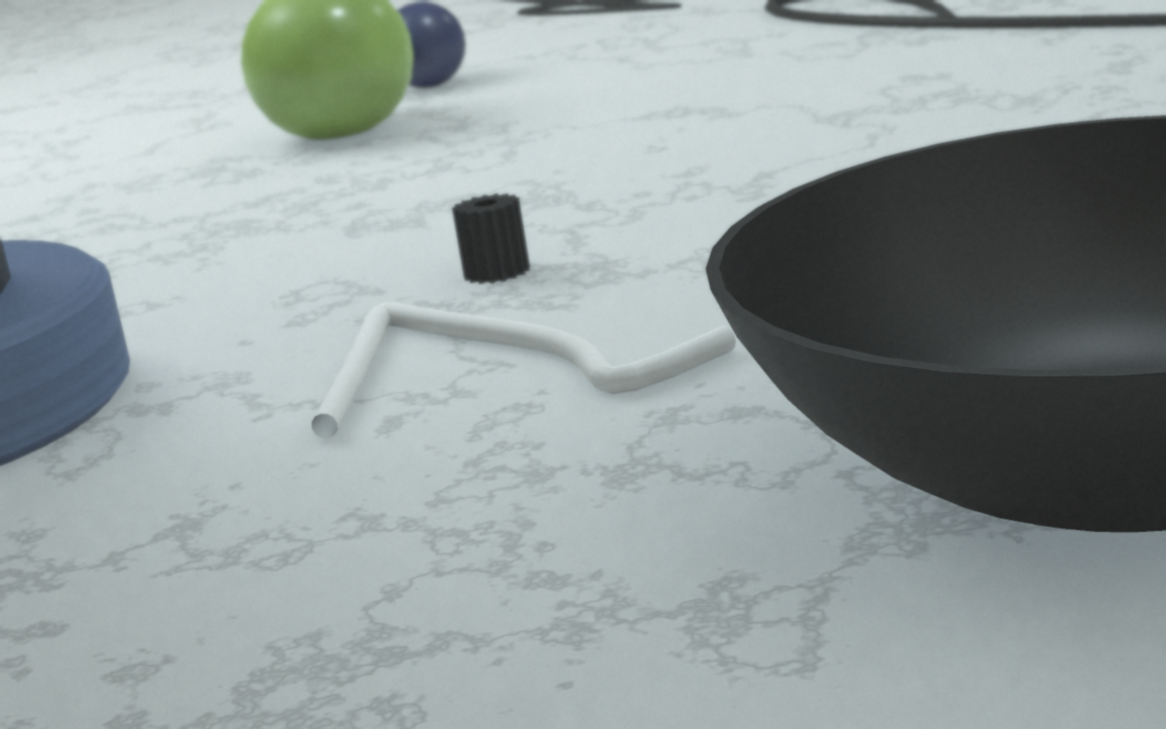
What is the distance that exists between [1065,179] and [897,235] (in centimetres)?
4.6

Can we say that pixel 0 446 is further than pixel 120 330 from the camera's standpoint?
No

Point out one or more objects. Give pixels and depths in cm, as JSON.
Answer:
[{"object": "ball", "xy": [433, 43], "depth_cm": 87.8}]

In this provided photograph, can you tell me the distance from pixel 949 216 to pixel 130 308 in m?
0.28

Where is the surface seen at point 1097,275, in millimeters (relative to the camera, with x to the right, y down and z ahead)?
(124, -21, 470)

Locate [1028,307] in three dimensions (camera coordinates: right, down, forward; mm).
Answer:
(107, -14, 468)

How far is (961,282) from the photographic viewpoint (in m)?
0.47

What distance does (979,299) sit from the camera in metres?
0.47

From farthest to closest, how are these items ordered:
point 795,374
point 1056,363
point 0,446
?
point 0,446, point 1056,363, point 795,374

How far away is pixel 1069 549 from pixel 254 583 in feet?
0.56

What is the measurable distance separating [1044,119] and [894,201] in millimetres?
240

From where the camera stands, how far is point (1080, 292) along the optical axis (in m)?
0.47

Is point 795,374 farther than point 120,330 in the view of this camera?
No

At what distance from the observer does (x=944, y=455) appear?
35.6 cm

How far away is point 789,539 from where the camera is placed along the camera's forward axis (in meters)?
0.40

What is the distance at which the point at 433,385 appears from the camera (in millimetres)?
523

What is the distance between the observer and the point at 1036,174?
1.569 ft

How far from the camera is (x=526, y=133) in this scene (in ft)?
2.58
